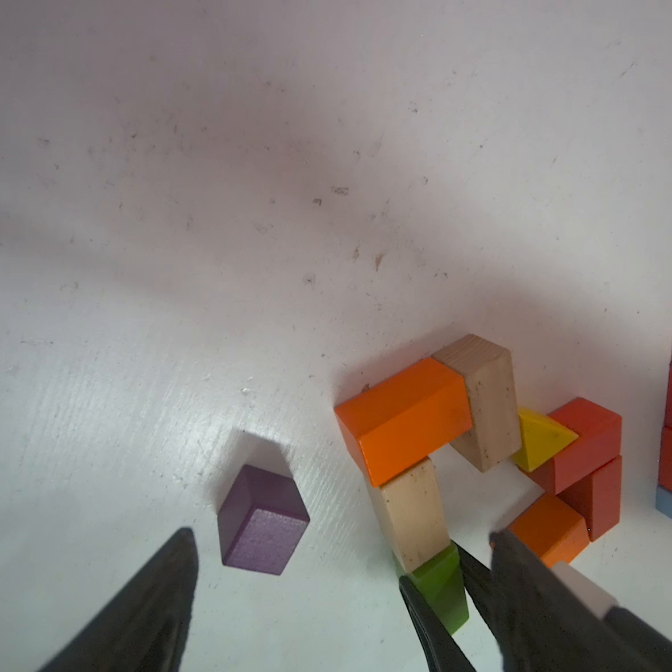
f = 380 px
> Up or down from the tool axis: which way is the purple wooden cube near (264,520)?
Down.
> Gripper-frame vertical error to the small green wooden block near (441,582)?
124 mm down.
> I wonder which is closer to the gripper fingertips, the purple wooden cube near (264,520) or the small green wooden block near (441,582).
The purple wooden cube.
